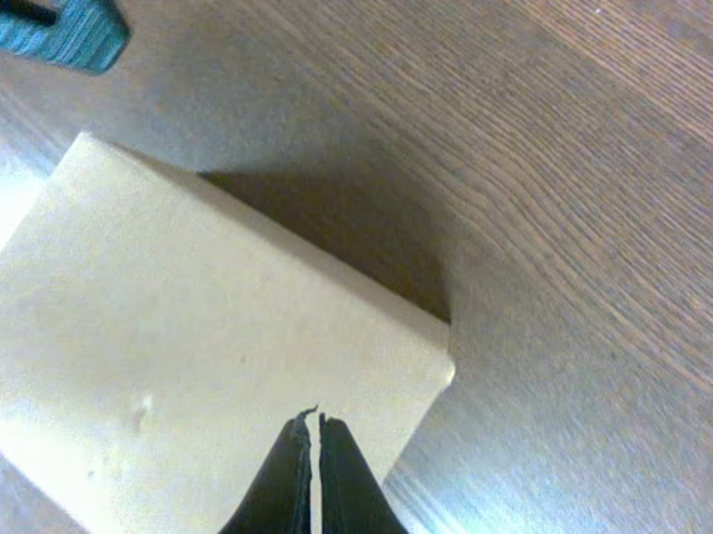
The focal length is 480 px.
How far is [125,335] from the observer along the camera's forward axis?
20.6cm

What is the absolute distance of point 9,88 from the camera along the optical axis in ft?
1.125

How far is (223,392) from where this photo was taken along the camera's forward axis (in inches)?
7.79

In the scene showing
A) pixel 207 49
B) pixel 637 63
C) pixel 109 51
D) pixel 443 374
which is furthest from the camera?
pixel 207 49

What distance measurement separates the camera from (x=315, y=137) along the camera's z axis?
0.979ft

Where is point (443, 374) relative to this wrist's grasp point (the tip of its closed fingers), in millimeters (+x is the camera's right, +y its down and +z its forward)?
(40, 6, 90)

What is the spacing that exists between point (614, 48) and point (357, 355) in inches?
8.60

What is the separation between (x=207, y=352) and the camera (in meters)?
0.199

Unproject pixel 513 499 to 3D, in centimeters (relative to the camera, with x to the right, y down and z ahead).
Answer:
(8.8, 13.1, 27.8)

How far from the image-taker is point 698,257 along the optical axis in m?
0.260

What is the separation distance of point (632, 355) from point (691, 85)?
143 mm

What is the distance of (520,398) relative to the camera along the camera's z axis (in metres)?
0.277

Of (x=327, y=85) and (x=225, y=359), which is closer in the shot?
(x=225, y=359)

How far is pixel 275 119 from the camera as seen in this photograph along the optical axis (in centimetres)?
30.3

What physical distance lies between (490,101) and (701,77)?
0.103 metres

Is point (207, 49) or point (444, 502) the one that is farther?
point (207, 49)

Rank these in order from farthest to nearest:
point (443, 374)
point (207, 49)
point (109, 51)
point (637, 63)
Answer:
1. point (207, 49)
2. point (637, 63)
3. point (443, 374)
4. point (109, 51)

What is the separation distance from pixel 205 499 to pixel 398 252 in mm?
165

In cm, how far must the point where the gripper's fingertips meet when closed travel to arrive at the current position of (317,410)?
10.0

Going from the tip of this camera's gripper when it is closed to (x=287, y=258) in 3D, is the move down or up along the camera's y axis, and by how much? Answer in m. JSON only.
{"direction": "up", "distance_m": 0.038}

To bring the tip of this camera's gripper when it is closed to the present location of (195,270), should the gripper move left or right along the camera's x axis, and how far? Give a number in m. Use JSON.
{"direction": "left", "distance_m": 0.061}

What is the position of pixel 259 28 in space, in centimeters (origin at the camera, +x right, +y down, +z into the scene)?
(-6.3, -15.3, 30.4)

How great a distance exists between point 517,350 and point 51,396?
241 millimetres

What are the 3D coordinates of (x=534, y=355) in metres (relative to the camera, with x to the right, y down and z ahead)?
(0.098, 0.049, 0.276)

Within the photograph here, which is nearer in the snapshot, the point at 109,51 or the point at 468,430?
the point at 109,51

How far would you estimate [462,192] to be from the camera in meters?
0.282

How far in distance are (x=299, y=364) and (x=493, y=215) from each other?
0.149m
